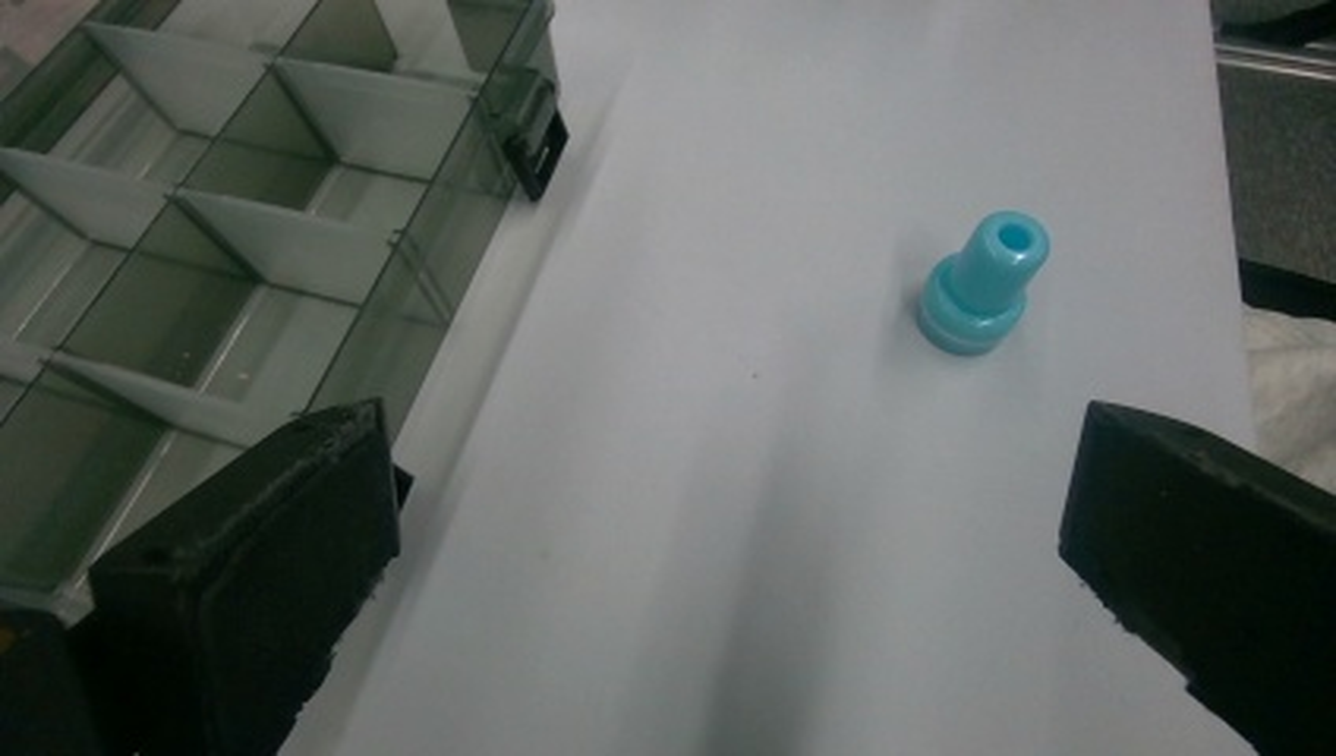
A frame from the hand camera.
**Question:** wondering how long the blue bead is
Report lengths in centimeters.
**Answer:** Approximately 3.9 centimeters

